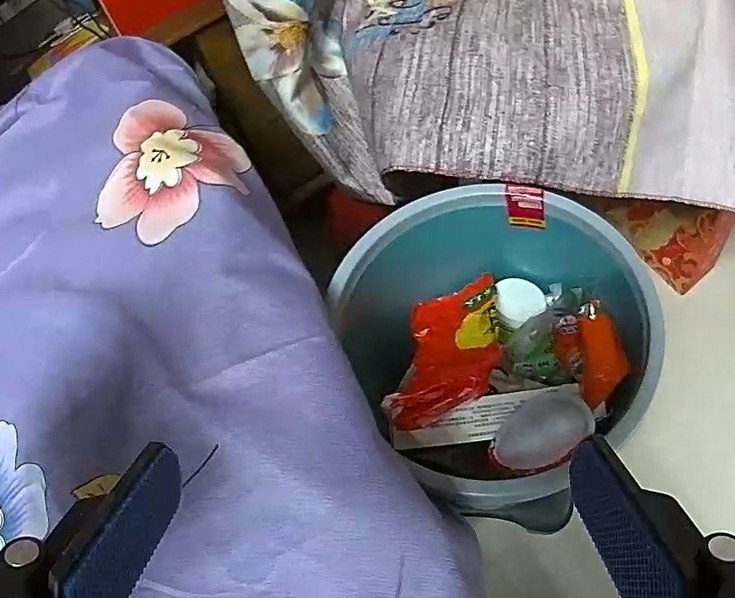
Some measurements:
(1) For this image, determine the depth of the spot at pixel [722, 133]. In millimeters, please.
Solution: 378 millimeters
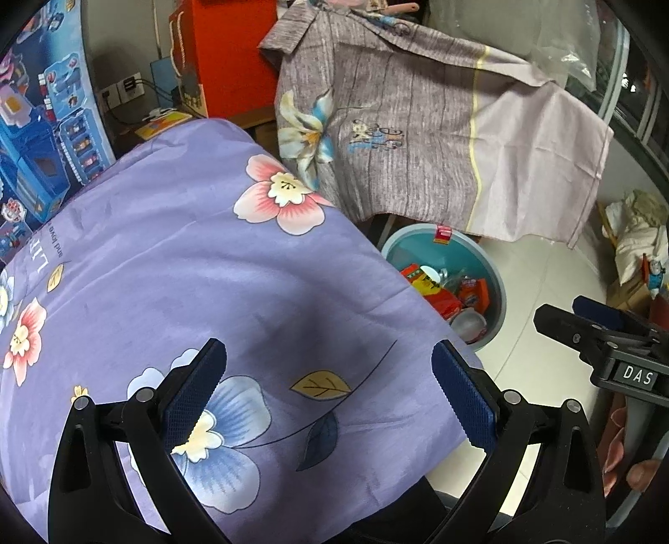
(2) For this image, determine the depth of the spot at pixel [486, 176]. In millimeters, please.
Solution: 472 millimeters
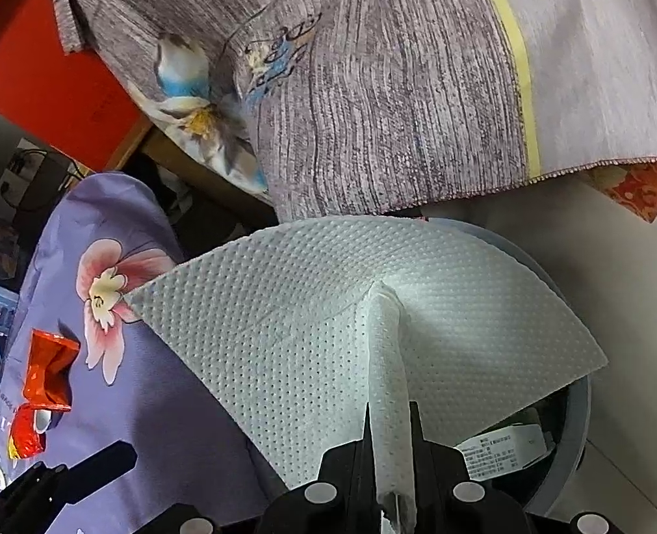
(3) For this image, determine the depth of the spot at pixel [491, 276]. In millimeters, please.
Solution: 128 millimeters
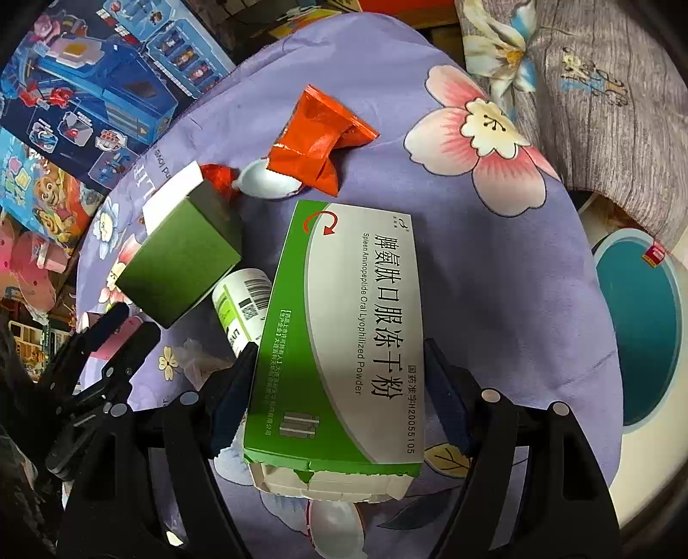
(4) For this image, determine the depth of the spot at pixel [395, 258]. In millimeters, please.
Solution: 140 millimeters
